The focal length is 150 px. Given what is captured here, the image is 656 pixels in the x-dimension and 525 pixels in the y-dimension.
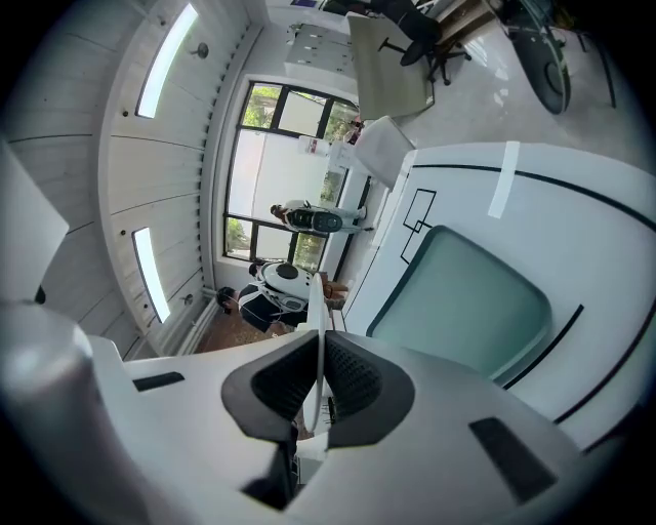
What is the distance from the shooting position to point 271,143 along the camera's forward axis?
2342 mm

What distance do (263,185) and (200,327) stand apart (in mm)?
3032

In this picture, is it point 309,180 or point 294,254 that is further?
point 294,254

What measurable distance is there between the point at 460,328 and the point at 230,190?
3.515m

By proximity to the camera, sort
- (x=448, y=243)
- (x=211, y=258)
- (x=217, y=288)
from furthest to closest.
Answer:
(x=217, y=288)
(x=211, y=258)
(x=448, y=243)

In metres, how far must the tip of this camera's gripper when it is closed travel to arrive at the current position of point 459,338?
0.224

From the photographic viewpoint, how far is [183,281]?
2.285 meters

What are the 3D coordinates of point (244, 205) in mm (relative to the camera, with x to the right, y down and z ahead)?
(-1617, -1060, 2810)

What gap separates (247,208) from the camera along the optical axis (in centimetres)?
284.3

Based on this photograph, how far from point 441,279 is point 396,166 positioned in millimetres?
612

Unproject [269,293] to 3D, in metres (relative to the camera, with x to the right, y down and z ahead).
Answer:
(-0.440, 0.273, 1.155)

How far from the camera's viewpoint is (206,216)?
7.917 ft

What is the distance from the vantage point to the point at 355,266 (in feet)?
8.530

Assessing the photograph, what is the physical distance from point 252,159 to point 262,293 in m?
2.613

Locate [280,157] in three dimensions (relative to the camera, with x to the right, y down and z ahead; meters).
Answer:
(-0.826, -1.852, 2.489)

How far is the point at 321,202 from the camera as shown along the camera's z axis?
294.6cm

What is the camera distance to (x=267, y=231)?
10.093 ft

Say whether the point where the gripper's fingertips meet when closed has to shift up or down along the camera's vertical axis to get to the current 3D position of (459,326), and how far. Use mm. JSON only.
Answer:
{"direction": "down", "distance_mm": 48}

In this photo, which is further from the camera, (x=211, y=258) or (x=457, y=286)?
(x=211, y=258)

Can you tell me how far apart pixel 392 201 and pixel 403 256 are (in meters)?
0.194

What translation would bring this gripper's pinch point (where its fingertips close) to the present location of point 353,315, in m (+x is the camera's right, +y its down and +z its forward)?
(0.109, 0.157, 0.446)

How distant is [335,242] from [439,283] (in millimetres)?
2713

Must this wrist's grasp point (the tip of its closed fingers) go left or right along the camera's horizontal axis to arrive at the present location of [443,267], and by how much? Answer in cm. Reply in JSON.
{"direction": "right", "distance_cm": 21.4}

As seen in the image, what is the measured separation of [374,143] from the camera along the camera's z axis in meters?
0.576

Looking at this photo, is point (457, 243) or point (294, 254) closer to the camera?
point (457, 243)

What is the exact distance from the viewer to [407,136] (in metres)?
1.615

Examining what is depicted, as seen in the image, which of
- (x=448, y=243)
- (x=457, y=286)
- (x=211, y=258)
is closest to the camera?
(x=457, y=286)
